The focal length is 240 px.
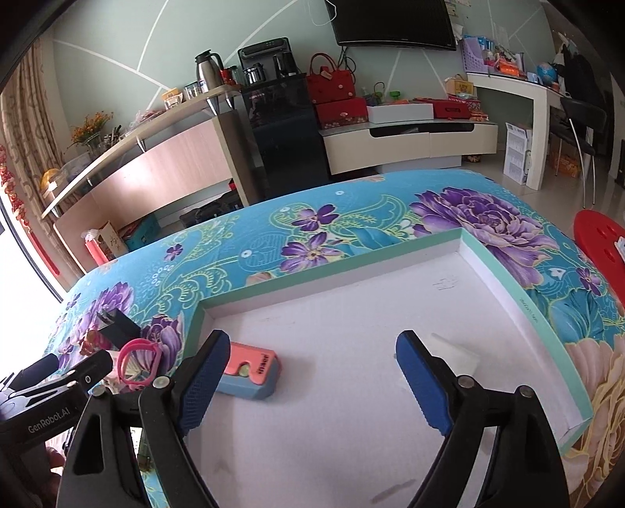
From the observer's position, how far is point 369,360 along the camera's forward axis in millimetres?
172

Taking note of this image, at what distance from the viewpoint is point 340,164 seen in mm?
1230

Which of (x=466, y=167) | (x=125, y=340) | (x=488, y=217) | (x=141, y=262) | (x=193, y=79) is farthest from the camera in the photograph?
(x=466, y=167)

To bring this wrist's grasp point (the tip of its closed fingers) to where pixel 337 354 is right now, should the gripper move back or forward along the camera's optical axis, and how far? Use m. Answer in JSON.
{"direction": "forward", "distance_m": 0.055}

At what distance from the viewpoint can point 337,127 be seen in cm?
120.6

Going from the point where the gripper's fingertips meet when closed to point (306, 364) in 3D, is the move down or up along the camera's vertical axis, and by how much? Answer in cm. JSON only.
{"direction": "down", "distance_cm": 4.1}

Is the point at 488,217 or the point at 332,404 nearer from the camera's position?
the point at 332,404

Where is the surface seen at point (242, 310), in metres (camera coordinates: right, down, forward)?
(-0.071, 0.043, 0.240)

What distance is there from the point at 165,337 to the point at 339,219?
10.81 inches

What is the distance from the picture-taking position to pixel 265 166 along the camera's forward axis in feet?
3.817

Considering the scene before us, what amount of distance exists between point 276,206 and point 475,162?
1.778 meters

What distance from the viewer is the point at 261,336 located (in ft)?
0.702

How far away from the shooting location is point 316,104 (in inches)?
45.02

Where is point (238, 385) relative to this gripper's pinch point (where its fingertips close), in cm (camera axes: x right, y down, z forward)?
(-5.7, 5.2, 3.2)

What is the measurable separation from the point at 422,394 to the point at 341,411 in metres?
0.089

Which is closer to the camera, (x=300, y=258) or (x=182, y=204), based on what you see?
(x=300, y=258)

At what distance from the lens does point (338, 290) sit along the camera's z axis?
0.766ft

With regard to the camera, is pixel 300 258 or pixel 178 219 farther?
pixel 178 219

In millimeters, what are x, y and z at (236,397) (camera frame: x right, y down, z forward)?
(-62, 106, 171)

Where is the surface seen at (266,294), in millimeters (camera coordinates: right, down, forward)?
(-44, 25, 233)

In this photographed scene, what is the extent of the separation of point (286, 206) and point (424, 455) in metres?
0.369

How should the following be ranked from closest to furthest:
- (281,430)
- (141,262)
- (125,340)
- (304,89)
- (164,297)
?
(281,430) → (125,340) → (164,297) → (141,262) → (304,89)

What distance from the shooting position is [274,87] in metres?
0.883

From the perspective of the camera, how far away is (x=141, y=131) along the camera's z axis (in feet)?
2.226

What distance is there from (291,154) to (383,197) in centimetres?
96.3

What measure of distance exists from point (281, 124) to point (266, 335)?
1.128m

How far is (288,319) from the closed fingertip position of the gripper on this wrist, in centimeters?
9.6
